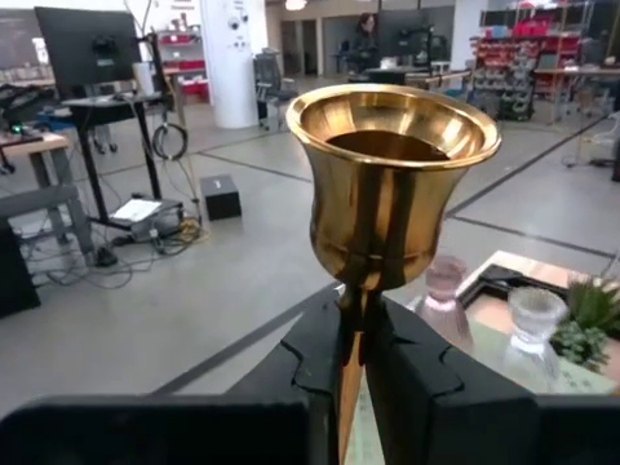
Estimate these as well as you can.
which nearer the brass candlestick at column 393, row 142 or point column 257, row 208 = the brass candlestick at column 393, row 142
point column 525, row 328 range from camera = 1 foot
line length point column 258, row 327 to point column 216, row 284 = 2 feet
